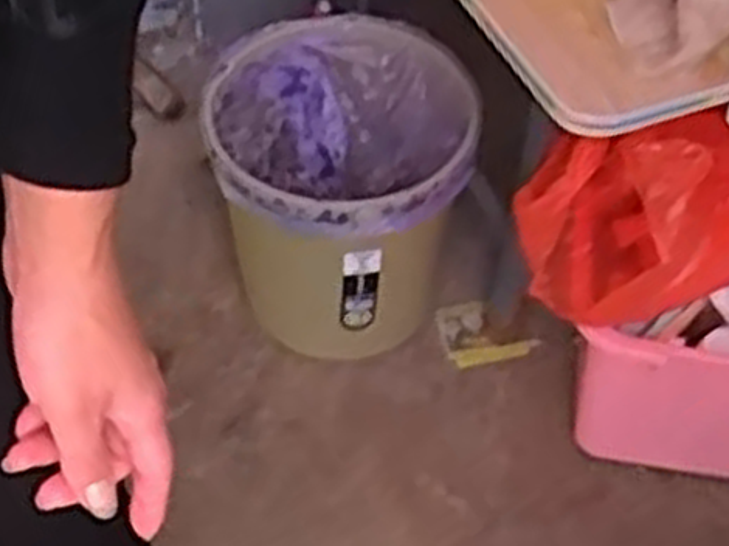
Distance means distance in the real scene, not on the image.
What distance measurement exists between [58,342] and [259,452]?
2.414 feet

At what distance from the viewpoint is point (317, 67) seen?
1.209 metres

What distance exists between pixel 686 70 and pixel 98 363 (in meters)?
0.550

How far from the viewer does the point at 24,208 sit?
0.496m

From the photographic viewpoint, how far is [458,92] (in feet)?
3.893

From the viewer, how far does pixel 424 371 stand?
4.237 feet

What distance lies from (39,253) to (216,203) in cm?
79.6

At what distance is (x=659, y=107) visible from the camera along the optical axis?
0.908m

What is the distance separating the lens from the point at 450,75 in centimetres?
119.9

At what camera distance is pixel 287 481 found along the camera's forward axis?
1217 millimetres

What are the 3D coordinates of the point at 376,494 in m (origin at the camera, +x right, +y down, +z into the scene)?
(0.011, 0.218, 1.218)

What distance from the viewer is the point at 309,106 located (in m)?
1.197

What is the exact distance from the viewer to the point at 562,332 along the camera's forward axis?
1302mm

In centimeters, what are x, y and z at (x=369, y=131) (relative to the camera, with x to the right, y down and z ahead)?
(0.5, -14.5, 126.3)

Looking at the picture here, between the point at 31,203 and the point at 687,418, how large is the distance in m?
0.791

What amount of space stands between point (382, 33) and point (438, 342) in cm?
32.7

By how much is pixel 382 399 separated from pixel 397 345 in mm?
73

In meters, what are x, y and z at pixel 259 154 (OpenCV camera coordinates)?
(-0.099, -0.112, 1.156)
